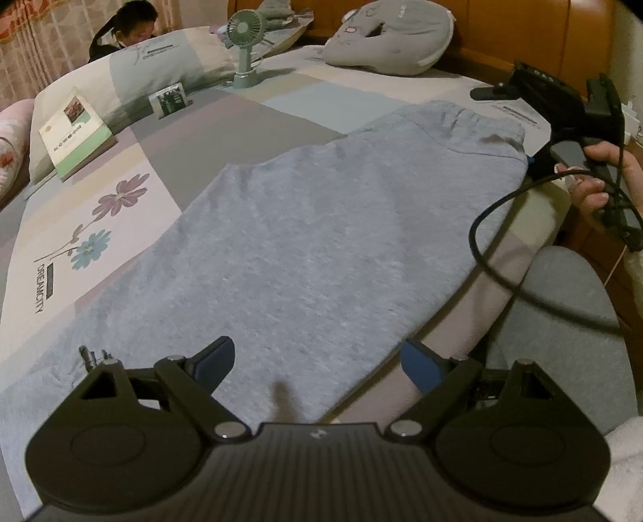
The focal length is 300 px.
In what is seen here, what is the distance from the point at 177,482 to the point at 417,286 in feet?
0.668

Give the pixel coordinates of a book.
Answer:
(76, 133)

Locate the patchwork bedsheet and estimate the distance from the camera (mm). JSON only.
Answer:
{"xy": [100, 224], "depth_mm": 343}

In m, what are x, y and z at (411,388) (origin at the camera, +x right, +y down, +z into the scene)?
(0.064, 0.081, 0.189)

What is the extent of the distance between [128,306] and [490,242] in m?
0.335

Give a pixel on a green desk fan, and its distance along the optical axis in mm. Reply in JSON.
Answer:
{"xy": [243, 43], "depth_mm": 538}

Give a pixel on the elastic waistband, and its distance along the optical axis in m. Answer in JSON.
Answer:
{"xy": [461, 120], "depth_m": 0.326}

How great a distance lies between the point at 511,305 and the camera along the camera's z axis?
0.227 meters

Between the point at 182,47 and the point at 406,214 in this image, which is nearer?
the point at 406,214

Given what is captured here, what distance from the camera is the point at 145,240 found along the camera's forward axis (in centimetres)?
30.5

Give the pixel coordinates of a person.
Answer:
(128, 28)

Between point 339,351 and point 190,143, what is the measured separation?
1.424 feet

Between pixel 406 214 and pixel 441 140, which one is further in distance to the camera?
pixel 441 140

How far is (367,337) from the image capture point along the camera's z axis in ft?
0.653

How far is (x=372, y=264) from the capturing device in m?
0.235

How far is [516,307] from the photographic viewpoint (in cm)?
22.2

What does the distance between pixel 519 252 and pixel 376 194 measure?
6.13 inches

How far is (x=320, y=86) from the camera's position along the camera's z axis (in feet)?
1.792

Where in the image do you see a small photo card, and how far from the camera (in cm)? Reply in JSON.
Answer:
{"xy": [171, 100], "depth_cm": 54.7}

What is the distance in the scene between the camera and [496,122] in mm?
313

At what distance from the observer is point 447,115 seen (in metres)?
0.332

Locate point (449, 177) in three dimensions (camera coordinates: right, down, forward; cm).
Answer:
(14.4, -10.3, 29.5)
